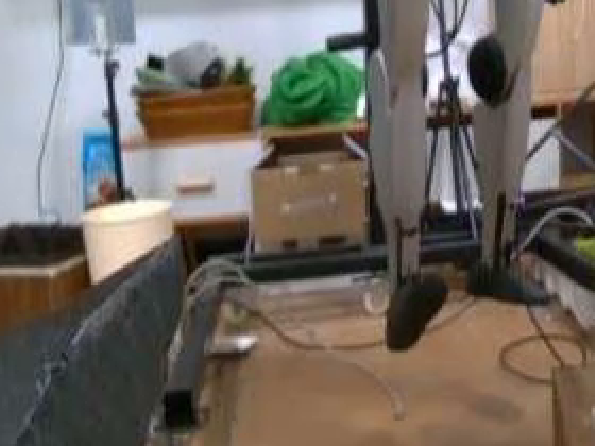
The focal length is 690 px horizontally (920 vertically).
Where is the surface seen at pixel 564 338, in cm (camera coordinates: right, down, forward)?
(65.8, 21.6, 162.0)

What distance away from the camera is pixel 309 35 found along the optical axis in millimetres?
2584

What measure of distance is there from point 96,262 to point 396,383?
2.834ft

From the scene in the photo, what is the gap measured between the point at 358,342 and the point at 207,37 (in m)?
1.20

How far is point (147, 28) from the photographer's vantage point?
8.526 ft

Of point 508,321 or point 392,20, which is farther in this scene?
point 508,321

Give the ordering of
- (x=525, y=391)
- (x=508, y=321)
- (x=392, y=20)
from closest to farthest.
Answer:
(x=392, y=20) < (x=525, y=391) < (x=508, y=321)

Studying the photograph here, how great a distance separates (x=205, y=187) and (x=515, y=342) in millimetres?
1142

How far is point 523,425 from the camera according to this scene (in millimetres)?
1255

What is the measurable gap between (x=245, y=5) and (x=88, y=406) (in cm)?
255.8

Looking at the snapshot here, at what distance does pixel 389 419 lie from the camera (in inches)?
53.77

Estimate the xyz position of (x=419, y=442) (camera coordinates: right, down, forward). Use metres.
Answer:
(0.230, 0.311, 1.263)

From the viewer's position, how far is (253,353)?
1.79m

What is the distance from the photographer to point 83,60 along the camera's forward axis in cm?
260.4

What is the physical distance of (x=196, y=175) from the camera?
2.36m

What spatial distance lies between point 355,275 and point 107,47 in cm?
87.5

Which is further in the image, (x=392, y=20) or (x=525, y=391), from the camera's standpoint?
(x=525, y=391)

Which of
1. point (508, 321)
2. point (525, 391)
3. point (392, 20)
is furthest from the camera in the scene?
point (508, 321)

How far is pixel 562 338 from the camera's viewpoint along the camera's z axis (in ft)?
5.33

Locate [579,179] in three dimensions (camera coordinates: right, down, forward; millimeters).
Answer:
(1043, -121, 2438)

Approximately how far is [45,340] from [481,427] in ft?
4.19

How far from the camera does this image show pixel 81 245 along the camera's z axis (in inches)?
82.73
